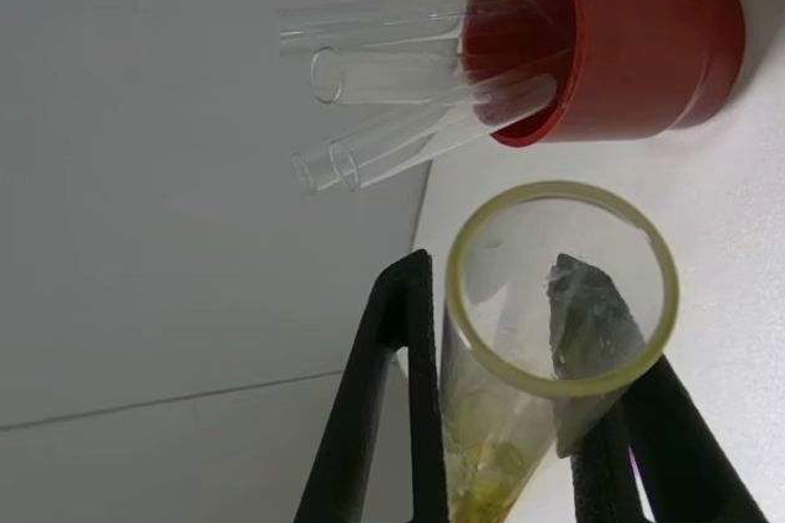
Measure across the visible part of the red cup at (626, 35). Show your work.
True span ≈ 11.4 cm
Edges: (462, 35), (743, 35)
Span in the image = 743 - 462 = 281 px
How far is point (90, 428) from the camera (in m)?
0.59
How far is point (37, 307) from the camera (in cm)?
50.6
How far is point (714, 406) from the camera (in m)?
0.36
